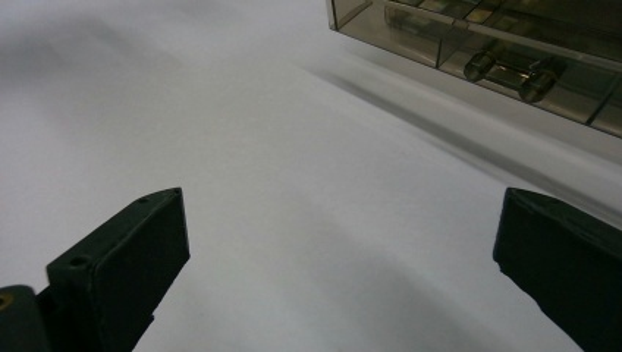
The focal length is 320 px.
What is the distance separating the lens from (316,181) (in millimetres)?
177

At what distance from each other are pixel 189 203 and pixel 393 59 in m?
0.172

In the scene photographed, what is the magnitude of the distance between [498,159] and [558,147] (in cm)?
3.3

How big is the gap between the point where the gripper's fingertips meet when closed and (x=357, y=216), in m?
0.052

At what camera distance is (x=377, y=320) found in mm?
130

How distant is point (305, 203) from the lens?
16.9cm

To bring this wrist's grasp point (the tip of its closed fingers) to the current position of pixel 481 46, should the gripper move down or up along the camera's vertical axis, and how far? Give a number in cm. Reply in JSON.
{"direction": "up", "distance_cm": 6.5}

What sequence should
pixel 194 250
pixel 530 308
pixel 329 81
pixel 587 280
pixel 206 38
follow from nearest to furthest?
pixel 587 280 < pixel 530 308 < pixel 194 250 < pixel 329 81 < pixel 206 38

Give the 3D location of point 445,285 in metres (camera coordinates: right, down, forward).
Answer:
(0.057, 0.047, 0.135)

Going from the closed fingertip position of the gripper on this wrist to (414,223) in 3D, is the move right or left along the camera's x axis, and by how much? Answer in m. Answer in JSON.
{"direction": "right", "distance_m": 0.041}

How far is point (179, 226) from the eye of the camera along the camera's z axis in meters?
0.086

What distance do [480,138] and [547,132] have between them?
0.036 m

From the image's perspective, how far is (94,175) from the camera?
20.3 cm

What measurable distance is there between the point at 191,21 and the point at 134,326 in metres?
0.318

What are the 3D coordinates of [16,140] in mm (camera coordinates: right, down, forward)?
(-219, -27, 237)

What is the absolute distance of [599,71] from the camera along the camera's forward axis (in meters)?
0.120

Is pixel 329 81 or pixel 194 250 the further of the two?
pixel 329 81

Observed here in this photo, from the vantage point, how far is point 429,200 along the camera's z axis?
0.160 meters

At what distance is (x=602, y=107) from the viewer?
12.6cm

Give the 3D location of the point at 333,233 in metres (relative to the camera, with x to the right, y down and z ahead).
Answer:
(0.011, 0.029, 0.156)

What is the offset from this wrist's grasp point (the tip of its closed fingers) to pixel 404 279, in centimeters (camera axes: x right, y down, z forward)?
(3.2, 3.9, 2.6)

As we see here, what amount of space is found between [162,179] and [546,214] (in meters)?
0.188

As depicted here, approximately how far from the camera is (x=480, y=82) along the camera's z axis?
5.77 inches

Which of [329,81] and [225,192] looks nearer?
[225,192]

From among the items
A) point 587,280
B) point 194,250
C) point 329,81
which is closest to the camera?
point 587,280

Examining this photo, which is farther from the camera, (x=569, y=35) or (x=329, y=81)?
(x=329, y=81)

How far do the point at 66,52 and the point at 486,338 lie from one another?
40.4 centimetres
